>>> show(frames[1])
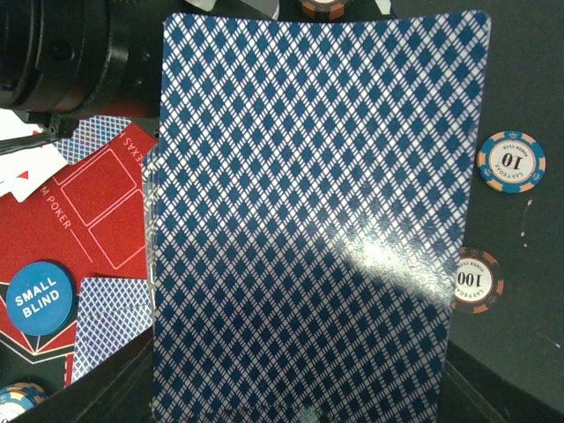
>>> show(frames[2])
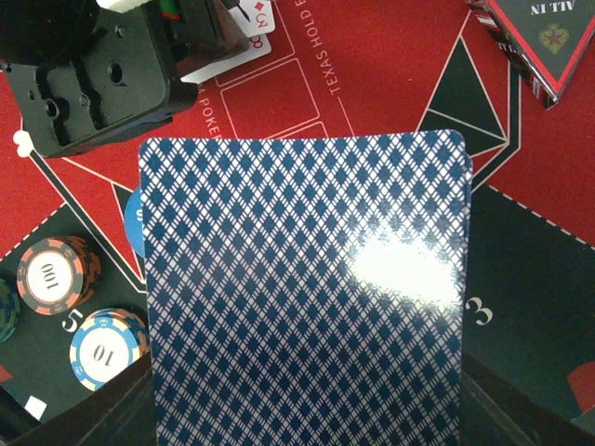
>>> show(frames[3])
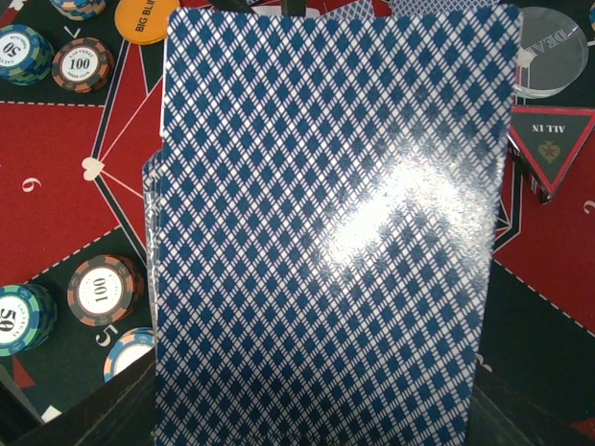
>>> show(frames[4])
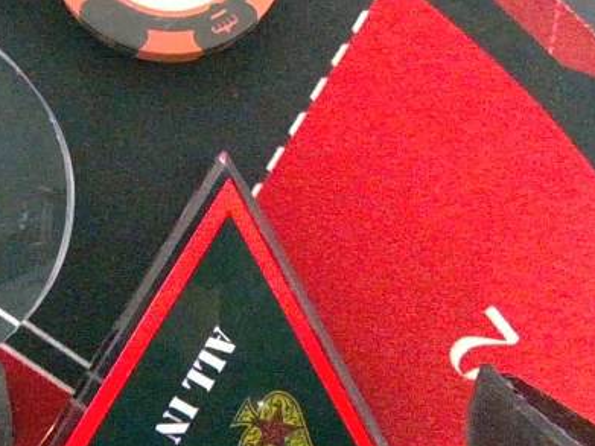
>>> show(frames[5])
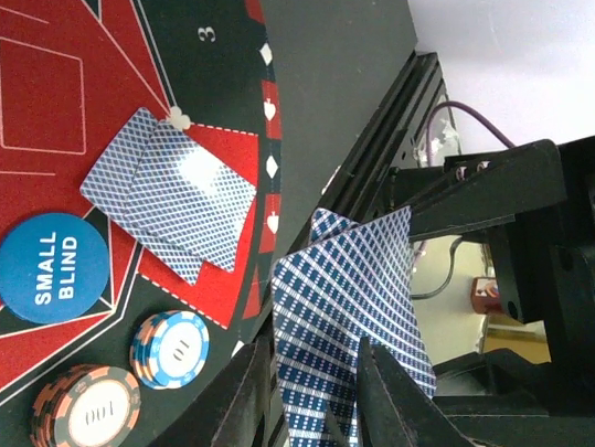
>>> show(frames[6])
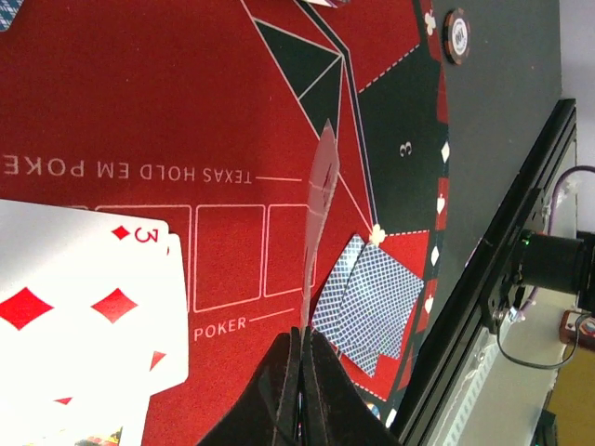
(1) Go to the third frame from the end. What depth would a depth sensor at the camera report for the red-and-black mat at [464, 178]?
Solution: 11.5 cm.
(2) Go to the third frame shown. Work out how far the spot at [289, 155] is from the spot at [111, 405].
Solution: 5.1 cm.
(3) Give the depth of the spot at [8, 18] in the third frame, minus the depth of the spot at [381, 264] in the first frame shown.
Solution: 21.3 cm.
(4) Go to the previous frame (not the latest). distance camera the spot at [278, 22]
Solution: 33.5 cm.
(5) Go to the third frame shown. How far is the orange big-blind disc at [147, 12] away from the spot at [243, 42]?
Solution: 25.1 cm.
